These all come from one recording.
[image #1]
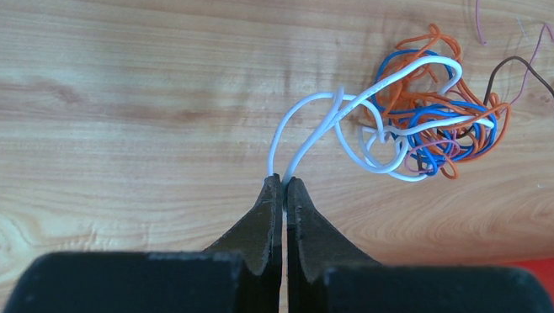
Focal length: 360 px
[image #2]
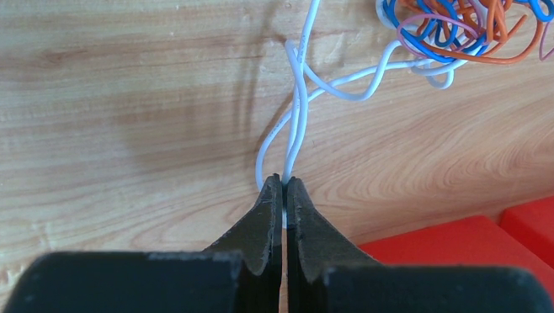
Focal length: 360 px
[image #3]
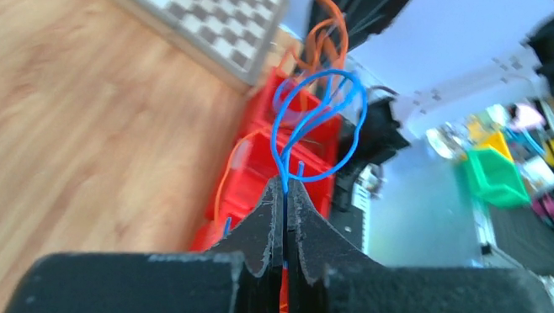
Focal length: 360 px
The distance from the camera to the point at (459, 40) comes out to seven hundred sixty-five millimetres.
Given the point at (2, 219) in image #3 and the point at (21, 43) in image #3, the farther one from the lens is the point at (21, 43) in image #3.
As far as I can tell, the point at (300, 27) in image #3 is eight hundred two millimetres from the camera.
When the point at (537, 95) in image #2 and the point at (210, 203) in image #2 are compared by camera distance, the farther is the point at (537, 95) in image #2.
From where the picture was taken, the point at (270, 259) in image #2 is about seventy-six millimetres away.
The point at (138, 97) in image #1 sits one hundred seventy-seven millimetres from the camera.
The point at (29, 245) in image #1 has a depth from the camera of one hundred ninety-three millimetres.
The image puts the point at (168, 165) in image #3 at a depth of four hundred sixty-one millimetres.
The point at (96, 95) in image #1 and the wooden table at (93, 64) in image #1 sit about fifteen millimetres from each other.
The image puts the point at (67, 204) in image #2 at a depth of one hundred forty-six millimetres.
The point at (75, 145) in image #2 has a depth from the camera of one hundred thirty-six millimetres.
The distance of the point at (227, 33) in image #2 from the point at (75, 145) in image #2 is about seventy millimetres.
